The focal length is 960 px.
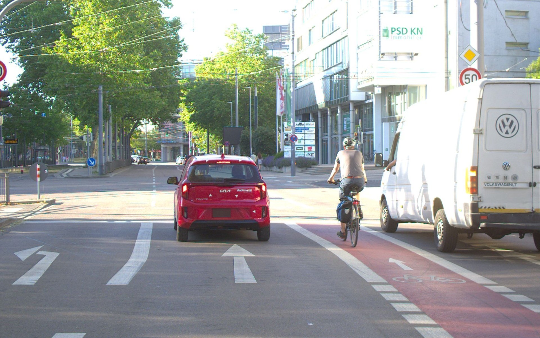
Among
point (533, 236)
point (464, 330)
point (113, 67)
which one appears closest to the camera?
point (464, 330)

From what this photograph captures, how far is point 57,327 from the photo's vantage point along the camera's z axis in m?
8.41

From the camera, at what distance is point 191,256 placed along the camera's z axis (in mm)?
14341

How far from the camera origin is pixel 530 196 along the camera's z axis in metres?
13.7

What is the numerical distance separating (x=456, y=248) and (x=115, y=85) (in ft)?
201

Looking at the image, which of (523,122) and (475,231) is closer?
(523,122)

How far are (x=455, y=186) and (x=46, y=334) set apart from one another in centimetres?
816

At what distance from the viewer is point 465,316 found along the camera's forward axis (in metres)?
9.03

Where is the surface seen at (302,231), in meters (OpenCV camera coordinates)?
(0.67, 1.29, 19.10)

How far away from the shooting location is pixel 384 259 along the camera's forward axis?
14.2m

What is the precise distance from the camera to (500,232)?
15.2 m

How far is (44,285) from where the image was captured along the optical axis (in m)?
11.0

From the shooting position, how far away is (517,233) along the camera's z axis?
15.1 meters

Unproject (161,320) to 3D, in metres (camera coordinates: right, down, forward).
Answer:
(-0.97, 1.40, 8.81)

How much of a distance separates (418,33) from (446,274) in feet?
220

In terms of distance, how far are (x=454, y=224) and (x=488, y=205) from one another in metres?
1.32

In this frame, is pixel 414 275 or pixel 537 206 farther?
pixel 537 206

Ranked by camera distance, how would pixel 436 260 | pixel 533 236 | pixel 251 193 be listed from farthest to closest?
pixel 251 193
pixel 533 236
pixel 436 260

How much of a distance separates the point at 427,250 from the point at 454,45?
61.9 meters

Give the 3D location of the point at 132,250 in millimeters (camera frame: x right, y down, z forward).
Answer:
(-2145, 1331, 15187)

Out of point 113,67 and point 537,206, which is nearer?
point 537,206

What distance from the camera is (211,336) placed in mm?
8028

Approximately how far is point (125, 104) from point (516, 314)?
67884 millimetres
